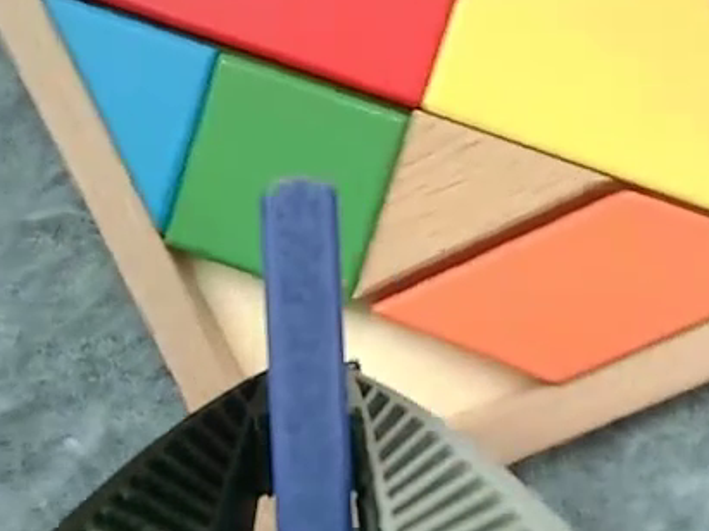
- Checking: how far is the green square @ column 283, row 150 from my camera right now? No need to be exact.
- 14 cm
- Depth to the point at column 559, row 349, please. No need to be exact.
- 13 cm
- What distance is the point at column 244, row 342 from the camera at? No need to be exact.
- 15 cm
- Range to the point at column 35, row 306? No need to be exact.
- 15 cm
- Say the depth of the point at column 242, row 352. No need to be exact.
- 15 cm
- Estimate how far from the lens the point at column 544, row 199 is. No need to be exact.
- 13 cm
